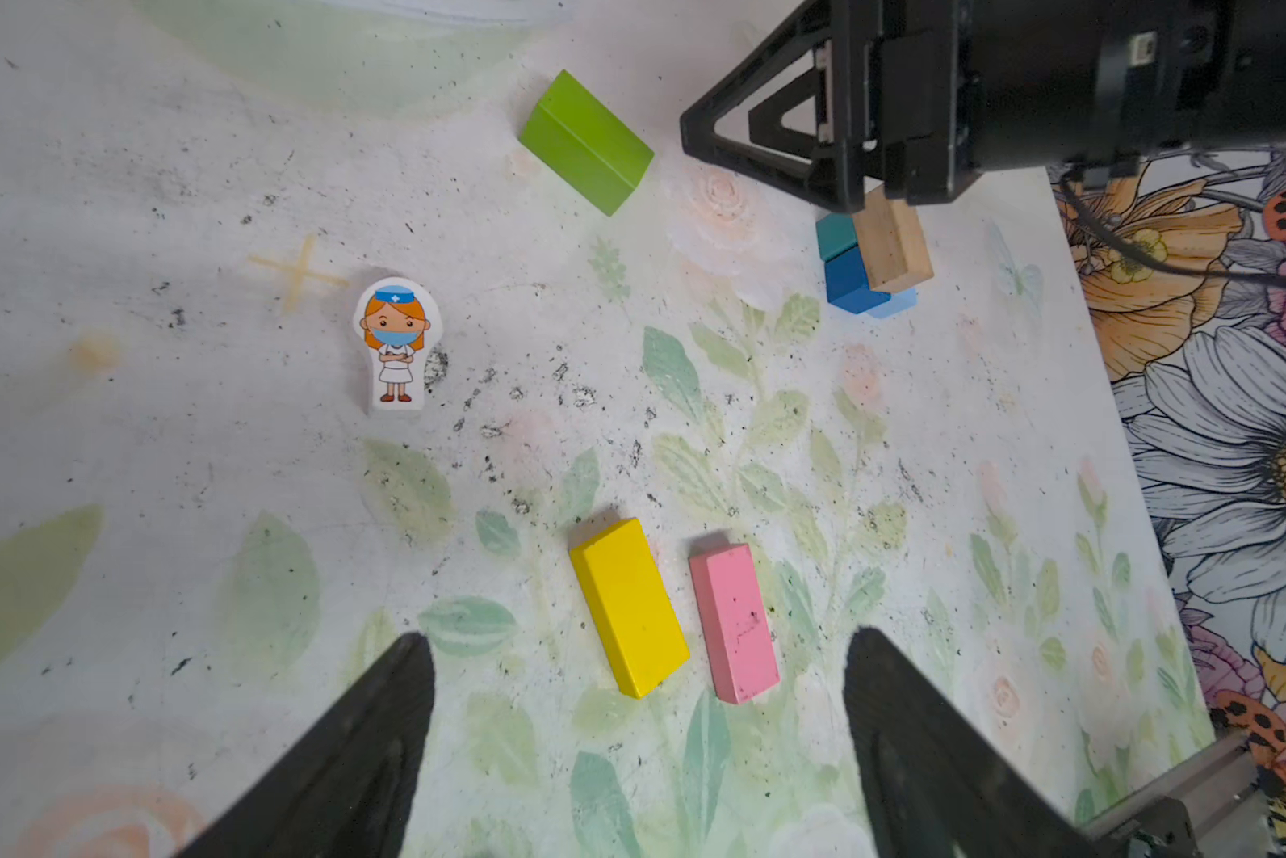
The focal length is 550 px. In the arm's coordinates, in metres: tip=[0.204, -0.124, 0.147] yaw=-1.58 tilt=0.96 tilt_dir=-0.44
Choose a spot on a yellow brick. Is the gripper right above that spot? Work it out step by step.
Yellow brick: at (611, 560)
Spot straight below the gripper: (447, 626)
Gap right in the image ≈ 0.061 m
Gap up in the image ≈ 0.023 m
Image right, in the arm's axes = (cos(yaw), sin(yaw)) = (cos(-1.58), sin(-1.58)) = (-0.009, -1.000)
Image up, in the arm's axes = (-sin(yaw), cos(yaw)) = (1.000, -0.009)
Move = gap right * image right + gap up * image up = 0.061 * (-0.009, -1.000) + 0.023 * (1.000, -0.009) = (0.022, -0.061) m
Target = tip + move = (0.204, -0.124) + (0.022, -0.061) = (0.226, -0.185) m
Distance to move = sqrt(0.022^2 + (-0.061)^2) = 0.065 m
Lined up (within 0.02 m)? 0.065 >= 0.02, so no
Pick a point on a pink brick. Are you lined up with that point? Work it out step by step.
Pink brick: at (746, 674)
Spot straight below the gripper: (447, 626)
Gap right in the image ≈ 0.132 m
Gap up in the image ≈ -0.023 m
Image right, in the arm's axes = (cos(yaw), sin(yaw)) = (cos(-1.58), sin(-1.58)) = (-0.009, -1.000)
Image up, in the arm's axes = (-sin(yaw), cos(yaw)) = (1.000, -0.009)
Move = gap right * image right + gap up * image up = 0.132 * (-0.009, -1.000) + (-0.023) * (1.000, -0.009) = (-0.024, -0.132) m
Target = tip + move = (0.204, -0.124) + (-0.024, -0.132) = (0.180, -0.256) m
Distance to move = sqrt((-0.024)^2 + (-0.132)^2) = 0.134 m
Lined up (within 0.02 m)? 0.134 >= 0.02, so no
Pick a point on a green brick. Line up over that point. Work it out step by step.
Green brick: at (579, 139)
Spot straight below the gripper: (447, 626)
Gap right in the image ≈ 0.030 m
Gap up in the image ≈ 0.202 m
Image right, in the arm's axes = (cos(yaw), sin(yaw)) = (cos(-1.58), sin(-1.58)) = (-0.009, -1.000)
Image up, in the arm's axes = (-sin(yaw), cos(yaw)) = (1.000, -0.009)
Move = gap right * image right + gap up * image up = 0.030 * (-0.009, -1.000) + 0.202 * (1.000, -0.009) = (0.202, -0.032) m
Target = tip + move = (0.204, -0.124) + (0.202, -0.032) = (0.406, -0.156) m
Distance to move = sqrt(0.202^2 + (-0.032)^2) = 0.205 m
Lined up already (within 0.02 m)? 0.205 >= 0.02, so no
